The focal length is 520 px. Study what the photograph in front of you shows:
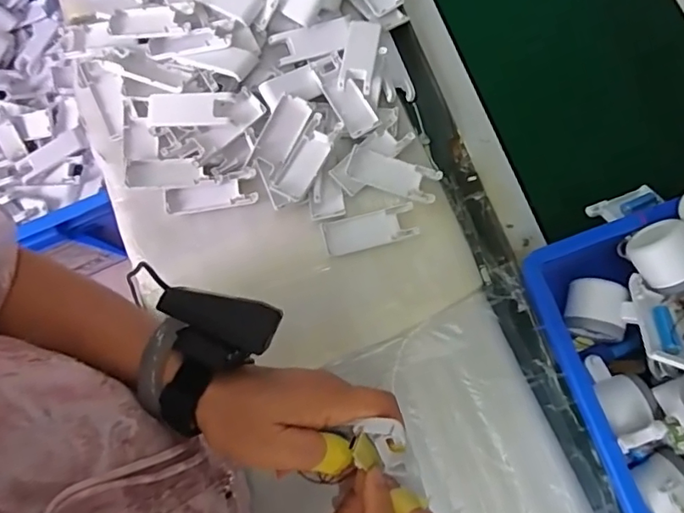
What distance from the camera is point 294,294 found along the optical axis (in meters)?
0.565

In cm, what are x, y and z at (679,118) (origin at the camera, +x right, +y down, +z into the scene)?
(47.0, -19.2, 69.2)

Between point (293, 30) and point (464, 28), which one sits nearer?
point (293, 30)

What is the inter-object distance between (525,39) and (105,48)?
23.70 inches

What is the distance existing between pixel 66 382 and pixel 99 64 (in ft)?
1.444

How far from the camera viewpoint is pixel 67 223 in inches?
26.26

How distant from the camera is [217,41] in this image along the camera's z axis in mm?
591

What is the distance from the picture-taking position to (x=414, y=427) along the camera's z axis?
549 millimetres

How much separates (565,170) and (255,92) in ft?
1.625

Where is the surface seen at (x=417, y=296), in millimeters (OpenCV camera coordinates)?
(82, 42, 561)

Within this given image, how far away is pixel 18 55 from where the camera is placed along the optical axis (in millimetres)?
847

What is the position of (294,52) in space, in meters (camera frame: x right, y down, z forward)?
(-0.055, -0.243, 0.616)

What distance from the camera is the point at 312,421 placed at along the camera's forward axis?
1.016 feet

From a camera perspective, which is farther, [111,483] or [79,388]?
[79,388]

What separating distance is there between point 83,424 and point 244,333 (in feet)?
0.309

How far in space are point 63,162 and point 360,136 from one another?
43.6 centimetres

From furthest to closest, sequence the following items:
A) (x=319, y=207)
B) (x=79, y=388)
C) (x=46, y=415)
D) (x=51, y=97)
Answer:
(x=51, y=97) → (x=319, y=207) → (x=79, y=388) → (x=46, y=415)

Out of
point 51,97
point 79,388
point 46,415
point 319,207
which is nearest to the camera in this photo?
point 46,415

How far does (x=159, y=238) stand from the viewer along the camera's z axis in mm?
591

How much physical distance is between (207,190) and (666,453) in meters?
0.544

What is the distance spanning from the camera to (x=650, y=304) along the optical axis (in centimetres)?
48.0

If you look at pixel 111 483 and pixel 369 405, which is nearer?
pixel 111 483

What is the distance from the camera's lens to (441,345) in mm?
562
